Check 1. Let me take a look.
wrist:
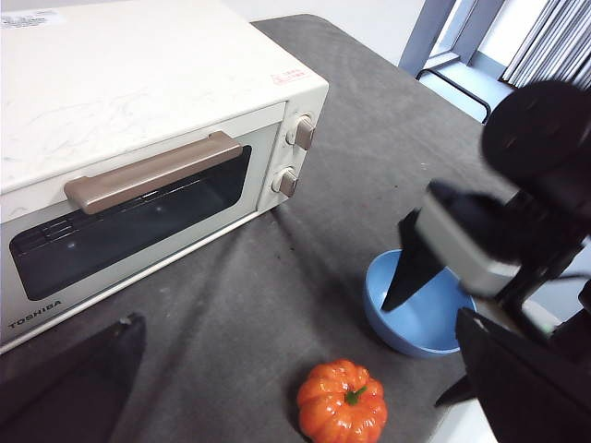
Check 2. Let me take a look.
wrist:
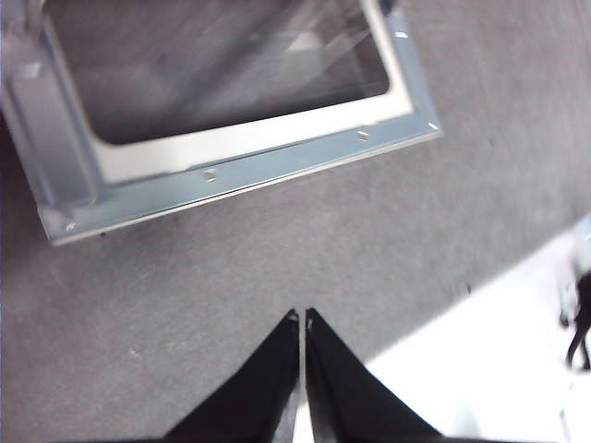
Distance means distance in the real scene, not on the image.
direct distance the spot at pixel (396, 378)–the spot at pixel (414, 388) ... 0.8in
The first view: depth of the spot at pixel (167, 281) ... 18.5in
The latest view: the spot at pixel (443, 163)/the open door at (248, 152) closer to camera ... the open door at (248, 152)
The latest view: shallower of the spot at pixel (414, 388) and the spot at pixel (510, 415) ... the spot at pixel (414, 388)
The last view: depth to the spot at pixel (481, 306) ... 16.1in
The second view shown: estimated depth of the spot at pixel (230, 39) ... 12.1in
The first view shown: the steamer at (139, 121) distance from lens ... 12.7in
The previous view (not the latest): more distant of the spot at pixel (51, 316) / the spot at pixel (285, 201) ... the spot at pixel (285, 201)
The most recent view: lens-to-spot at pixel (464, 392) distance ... 15.0in
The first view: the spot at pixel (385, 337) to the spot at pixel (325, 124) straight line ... 17.4in
